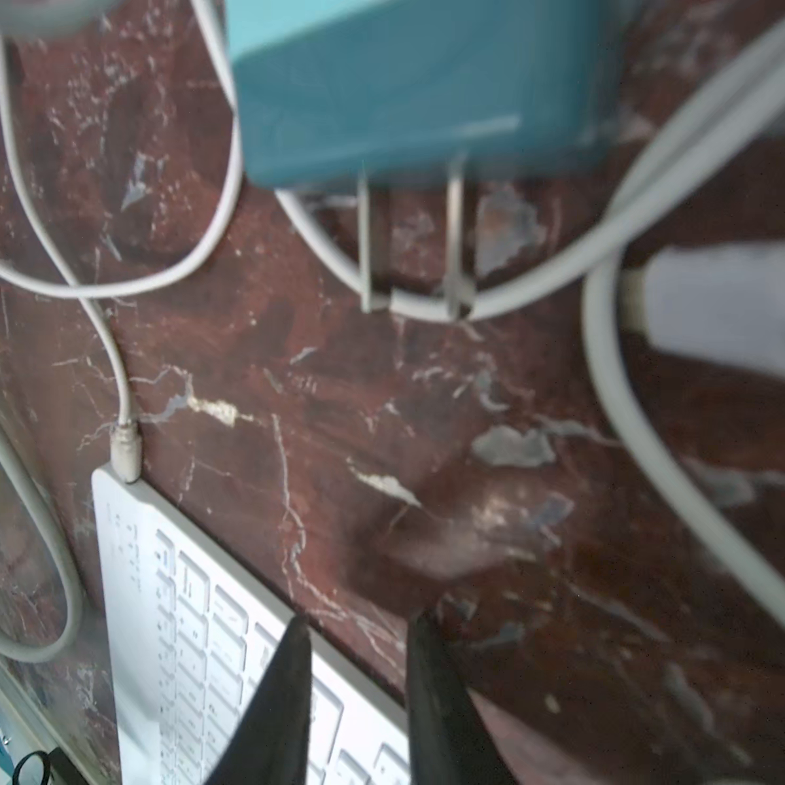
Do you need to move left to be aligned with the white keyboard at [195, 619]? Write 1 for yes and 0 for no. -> 1
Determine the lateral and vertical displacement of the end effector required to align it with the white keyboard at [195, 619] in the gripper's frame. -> left 5.4 centimetres and down 4.1 centimetres
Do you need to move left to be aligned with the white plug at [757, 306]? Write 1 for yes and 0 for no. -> 0
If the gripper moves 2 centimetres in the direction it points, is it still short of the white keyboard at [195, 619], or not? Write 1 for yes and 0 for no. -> 1
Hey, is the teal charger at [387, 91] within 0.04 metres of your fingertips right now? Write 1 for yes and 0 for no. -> 0
